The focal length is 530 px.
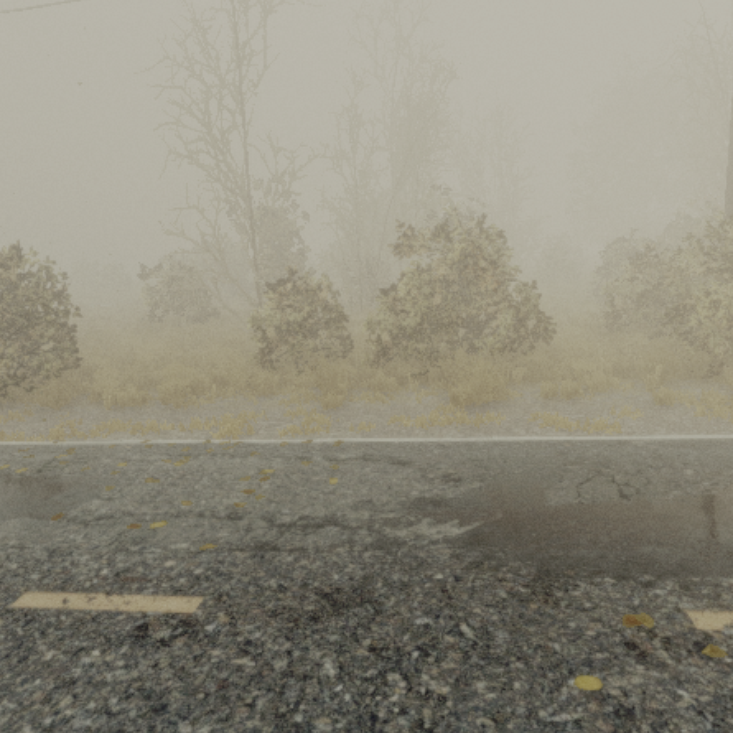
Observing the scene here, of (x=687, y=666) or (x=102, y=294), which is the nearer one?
(x=687, y=666)

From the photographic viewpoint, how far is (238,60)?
48.5 feet

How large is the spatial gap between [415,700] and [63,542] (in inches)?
148

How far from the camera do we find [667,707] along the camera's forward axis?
2.88m

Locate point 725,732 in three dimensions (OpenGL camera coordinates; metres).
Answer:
(1.88, -1.91, -2.71)

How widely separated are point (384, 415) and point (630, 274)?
346 inches

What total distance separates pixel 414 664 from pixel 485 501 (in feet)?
7.27

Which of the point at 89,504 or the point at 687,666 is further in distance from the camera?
the point at 89,504

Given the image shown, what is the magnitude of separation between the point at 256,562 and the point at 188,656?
1036mm

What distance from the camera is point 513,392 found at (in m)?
9.53

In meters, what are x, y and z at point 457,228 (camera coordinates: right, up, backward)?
(1.96, 2.97, -11.14)

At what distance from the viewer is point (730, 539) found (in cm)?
431

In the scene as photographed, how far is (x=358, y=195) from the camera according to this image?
18.7m

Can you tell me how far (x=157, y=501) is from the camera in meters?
5.85

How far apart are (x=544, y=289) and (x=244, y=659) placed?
24.3 meters

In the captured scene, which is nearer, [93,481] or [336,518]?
[336,518]

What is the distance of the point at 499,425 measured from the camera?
8052mm

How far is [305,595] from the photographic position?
13.3 ft

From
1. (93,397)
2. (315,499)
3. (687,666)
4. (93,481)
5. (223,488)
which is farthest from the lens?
(93,397)

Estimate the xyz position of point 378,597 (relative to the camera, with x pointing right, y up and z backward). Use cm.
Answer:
(9, -172, -397)

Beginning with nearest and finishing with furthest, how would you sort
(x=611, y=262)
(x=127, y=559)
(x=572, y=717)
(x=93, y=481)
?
(x=572, y=717) → (x=127, y=559) → (x=93, y=481) → (x=611, y=262)

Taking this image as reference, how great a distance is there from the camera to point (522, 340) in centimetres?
1132
